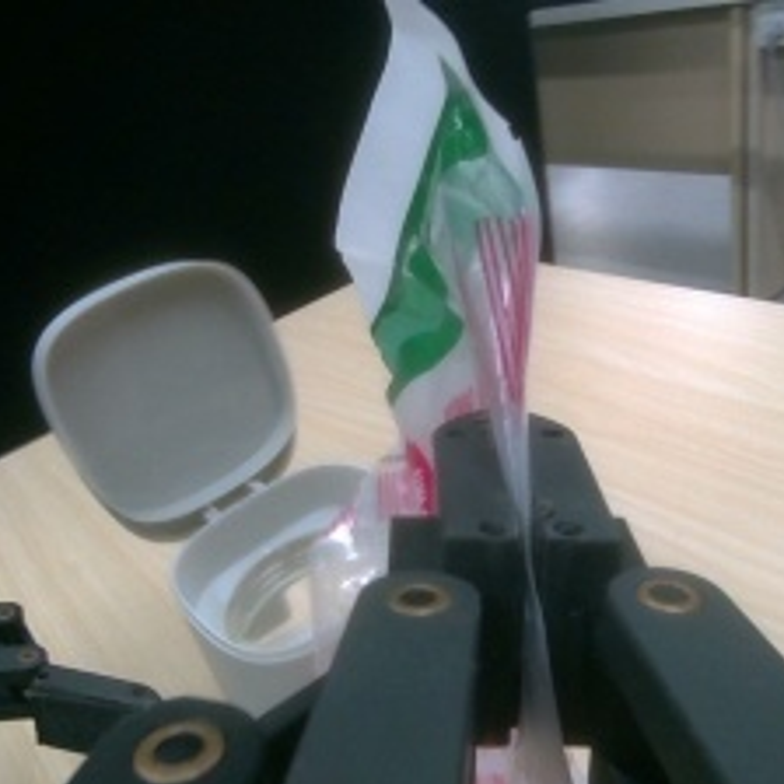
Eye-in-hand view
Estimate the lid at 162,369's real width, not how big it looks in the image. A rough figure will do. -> 7 centimeters
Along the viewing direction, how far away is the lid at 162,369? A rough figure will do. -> 24 centimeters
